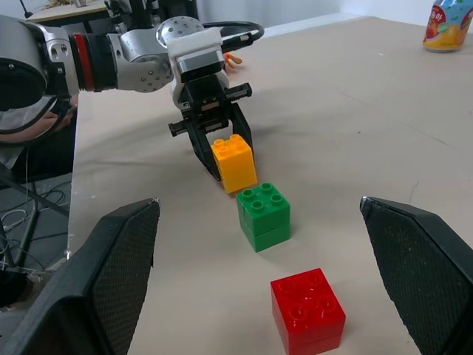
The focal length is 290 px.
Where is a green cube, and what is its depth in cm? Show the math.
Position in the image: (263, 208)
Edge pixels: (239, 216), (286, 200)
Size in pixels = √((286 - 239)² + (216 - 200)²) = 50 px
Real size ≈ 3.8 cm
Distance = focal length · real size / size in pixels = 290 · 3.8 / 50 = 22.0 cm
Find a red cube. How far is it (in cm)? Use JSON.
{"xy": [307, 312], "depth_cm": 14.2}
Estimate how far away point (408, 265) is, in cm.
7.6
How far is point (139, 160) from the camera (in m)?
0.352
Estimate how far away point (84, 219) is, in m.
0.279
